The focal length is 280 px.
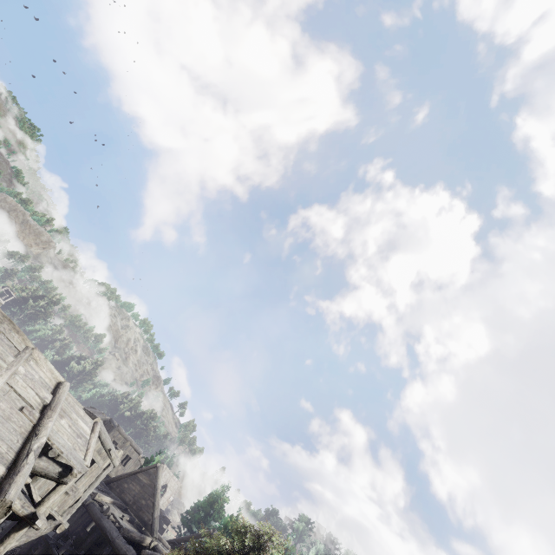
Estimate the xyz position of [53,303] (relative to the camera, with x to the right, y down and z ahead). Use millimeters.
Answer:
(-58062, 6851, 71875)

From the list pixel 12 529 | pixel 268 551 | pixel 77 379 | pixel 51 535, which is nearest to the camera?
pixel 12 529

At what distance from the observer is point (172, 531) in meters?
65.9

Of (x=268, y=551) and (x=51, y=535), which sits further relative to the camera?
(x=51, y=535)

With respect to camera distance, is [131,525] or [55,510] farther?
[131,525]

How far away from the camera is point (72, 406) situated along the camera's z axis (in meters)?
12.1

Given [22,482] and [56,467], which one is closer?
[22,482]

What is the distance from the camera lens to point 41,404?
10.5 m

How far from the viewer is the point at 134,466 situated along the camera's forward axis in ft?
105

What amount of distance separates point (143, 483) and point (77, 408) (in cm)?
1280

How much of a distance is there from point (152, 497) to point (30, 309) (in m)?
71.8

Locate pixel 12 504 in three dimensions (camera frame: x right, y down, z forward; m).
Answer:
(-6.69, 5.73, 7.01)

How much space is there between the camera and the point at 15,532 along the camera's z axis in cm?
920

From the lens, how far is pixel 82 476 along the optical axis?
12555 mm

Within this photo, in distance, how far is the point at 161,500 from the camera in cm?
4572

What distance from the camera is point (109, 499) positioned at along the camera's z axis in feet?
61.5

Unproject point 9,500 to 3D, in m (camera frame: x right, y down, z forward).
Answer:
(-6.74, 5.61, 6.97)

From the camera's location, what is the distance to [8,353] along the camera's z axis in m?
10.3

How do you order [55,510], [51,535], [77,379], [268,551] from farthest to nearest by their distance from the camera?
[77,379] → [51,535] → [268,551] → [55,510]

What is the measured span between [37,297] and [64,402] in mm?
78849

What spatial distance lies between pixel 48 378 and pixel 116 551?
10.6m

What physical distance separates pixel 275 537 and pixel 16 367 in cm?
1431

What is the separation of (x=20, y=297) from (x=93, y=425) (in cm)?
8480
